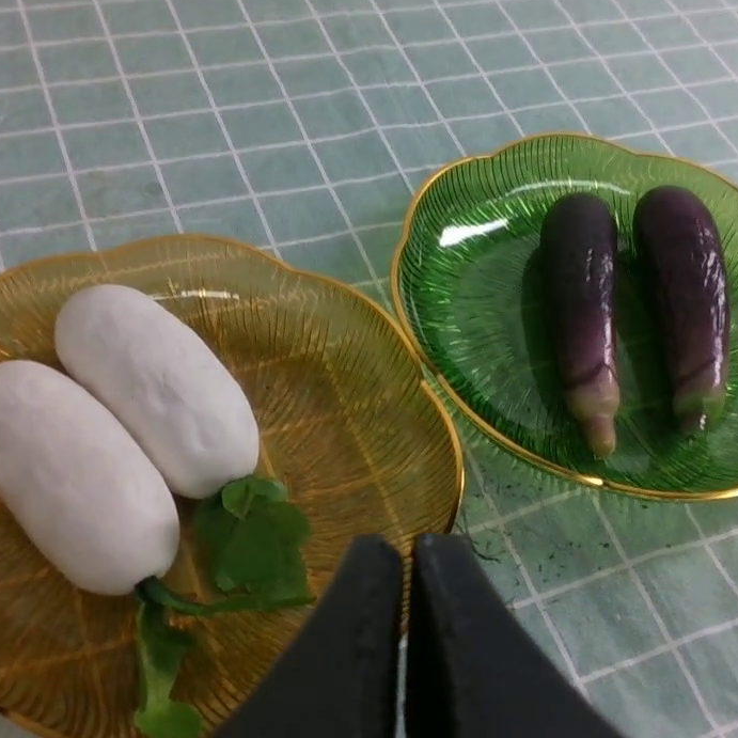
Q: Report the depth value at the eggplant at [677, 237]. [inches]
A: About 21.4 in.
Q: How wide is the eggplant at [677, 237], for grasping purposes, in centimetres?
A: roughly 3.8 cm
